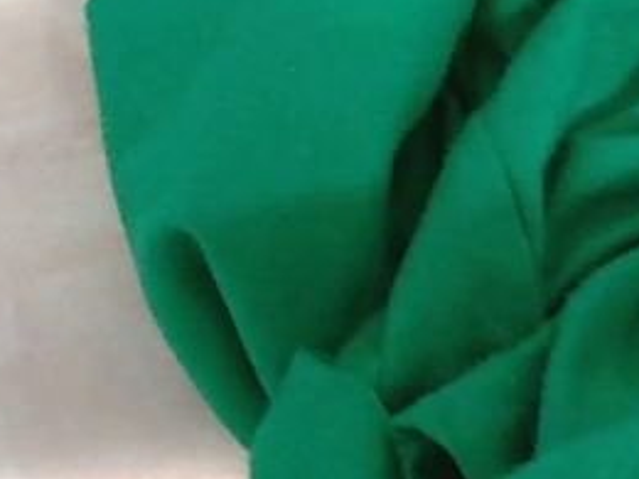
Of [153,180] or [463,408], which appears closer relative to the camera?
[463,408]

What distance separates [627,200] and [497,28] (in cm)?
3.5

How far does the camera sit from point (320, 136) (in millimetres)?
143

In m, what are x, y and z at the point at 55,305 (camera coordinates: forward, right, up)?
(0.177, -0.047, -0.012)

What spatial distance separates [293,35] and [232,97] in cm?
1.3

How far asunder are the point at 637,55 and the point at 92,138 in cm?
9.7

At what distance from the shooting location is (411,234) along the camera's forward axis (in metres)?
0.154

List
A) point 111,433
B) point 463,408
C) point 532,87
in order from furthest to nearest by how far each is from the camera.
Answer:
1. point 111,433
2. point 532,87
3. point 463,408

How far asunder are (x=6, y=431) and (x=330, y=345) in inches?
2.59

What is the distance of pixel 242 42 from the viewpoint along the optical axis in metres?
0.150

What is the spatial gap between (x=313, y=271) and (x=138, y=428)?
52 mm

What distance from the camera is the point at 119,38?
16.1 cm

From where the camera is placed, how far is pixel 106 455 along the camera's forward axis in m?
0.173

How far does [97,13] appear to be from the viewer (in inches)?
6.44

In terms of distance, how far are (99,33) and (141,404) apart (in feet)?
0.210

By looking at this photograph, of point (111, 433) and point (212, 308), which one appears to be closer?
point (212, 308)

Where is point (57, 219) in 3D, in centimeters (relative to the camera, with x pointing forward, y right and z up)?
(18.0, -4.7, 0.3)

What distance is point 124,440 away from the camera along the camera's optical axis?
0.173 m

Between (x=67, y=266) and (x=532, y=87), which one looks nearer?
(x=532, y=87)

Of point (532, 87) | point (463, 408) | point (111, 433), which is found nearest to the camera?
point (463, 408)

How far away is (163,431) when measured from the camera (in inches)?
6.82

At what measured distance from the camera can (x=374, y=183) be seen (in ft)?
0.473

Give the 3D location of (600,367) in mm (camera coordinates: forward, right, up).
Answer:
(131, 39, -18)
